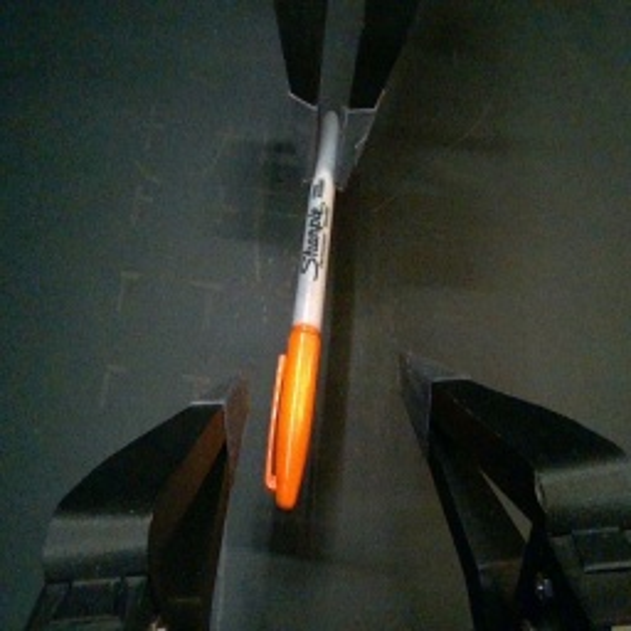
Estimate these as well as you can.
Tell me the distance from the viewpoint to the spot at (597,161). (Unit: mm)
about 224 mm
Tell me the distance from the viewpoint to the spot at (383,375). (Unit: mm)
about 198 mm
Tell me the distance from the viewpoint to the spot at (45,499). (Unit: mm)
about 184 mm
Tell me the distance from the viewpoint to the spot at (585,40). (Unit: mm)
about 242 mm
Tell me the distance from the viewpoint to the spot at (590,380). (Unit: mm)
about 198 mm
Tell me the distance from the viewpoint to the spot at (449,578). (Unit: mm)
about 180 mm
